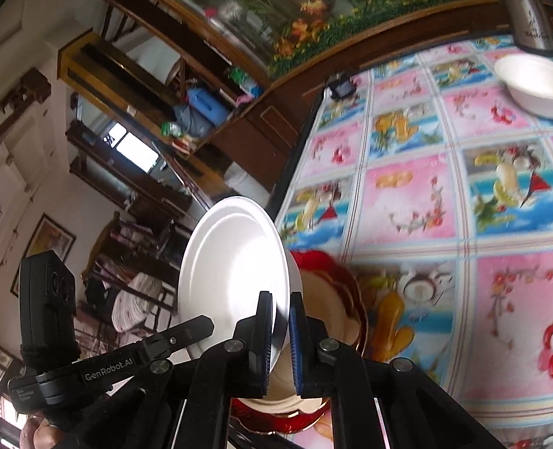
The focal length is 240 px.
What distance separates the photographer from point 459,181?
21.4 centimetres

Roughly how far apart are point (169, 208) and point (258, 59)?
2664mm

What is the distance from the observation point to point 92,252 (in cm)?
92.1

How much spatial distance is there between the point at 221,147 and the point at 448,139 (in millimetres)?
1664

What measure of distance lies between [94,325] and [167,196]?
254.4cm

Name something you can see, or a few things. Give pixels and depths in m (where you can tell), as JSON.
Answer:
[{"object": "white bowl", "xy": [537, 83]}, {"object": "counter", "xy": [447, 210], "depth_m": 0.212}, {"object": "white plate", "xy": [231, 272], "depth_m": 0.179}]

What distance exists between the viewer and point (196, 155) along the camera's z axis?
2024mm

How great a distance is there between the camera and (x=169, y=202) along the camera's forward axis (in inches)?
130.01

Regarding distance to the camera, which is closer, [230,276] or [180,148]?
[230,276]

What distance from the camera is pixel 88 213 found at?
142.17 inches

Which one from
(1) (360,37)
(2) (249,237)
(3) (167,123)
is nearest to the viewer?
(2) (249,237)

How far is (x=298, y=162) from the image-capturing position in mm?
486

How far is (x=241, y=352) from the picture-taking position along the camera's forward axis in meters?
0.07

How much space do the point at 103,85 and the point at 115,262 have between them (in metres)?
1.63

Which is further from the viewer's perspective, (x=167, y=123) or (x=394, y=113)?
(x=167, y=123)

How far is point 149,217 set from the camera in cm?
364.2

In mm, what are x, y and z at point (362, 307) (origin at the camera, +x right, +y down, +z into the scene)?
(70, 67, 179)

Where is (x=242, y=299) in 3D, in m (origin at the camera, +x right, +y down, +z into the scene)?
(-0.025, 0.055, 0.170)
